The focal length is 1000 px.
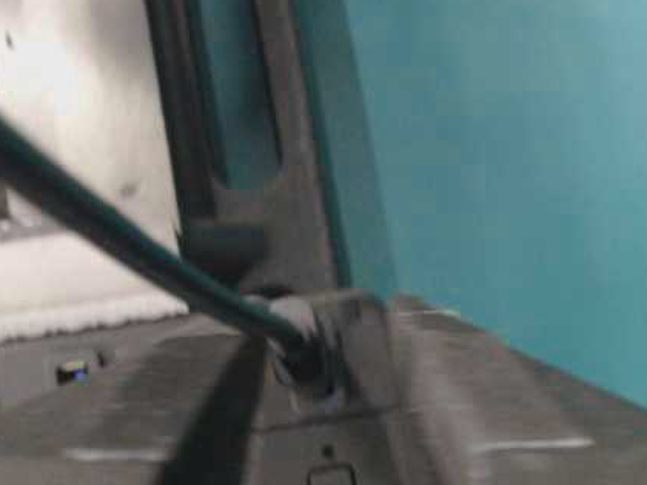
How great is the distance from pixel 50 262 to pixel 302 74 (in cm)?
8.4

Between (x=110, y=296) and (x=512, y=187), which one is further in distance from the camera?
(x=512, y=187)

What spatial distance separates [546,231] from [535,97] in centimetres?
3.4

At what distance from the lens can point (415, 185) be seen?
0.245m

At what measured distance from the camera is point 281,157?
0.234 meters

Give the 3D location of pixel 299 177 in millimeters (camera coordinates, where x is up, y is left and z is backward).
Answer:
(15, 5, -231)

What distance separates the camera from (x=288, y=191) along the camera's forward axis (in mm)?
230

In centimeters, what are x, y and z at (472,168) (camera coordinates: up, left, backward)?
(1.8, -3.7, -24.6)

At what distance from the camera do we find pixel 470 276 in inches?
9.49

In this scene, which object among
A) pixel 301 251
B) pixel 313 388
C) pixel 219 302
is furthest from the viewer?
pixel 301 251

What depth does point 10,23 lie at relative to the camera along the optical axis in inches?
8.40

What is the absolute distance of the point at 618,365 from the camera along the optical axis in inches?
9.40

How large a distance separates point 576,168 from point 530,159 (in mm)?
12

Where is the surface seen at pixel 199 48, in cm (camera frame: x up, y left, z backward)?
(4.6, 2.9, -24.1)

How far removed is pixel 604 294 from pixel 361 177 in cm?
6.6

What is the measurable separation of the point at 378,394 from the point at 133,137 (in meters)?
0.076

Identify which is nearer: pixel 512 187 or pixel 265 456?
pixel 265 456

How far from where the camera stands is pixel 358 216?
24.3cm

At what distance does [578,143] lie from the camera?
0.249 meters

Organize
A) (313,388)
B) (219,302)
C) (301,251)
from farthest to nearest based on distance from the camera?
1. (301,251)
2. (313,388)
3. (219,302)

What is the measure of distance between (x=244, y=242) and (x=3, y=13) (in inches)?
2.71

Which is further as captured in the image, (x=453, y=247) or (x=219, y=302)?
(x=453, y=247)

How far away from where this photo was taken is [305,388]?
174 mm
